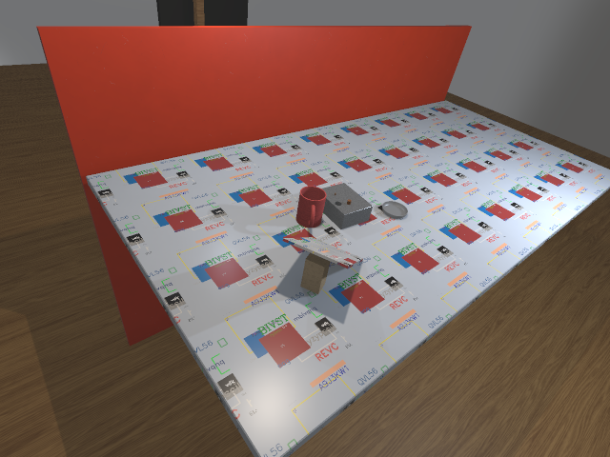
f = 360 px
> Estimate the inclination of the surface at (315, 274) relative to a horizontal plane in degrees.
~90°.
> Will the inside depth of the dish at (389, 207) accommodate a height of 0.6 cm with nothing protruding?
Yep.
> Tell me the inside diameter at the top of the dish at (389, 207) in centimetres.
~7.4 cm.
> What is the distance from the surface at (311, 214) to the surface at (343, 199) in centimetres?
~14.6 cm.
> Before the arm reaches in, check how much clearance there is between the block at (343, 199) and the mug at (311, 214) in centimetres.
~2.4 cm.
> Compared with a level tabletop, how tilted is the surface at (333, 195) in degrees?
~1°.
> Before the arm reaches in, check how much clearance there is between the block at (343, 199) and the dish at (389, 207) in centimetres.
~6.3 cm.
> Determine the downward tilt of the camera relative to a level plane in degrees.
~38°.
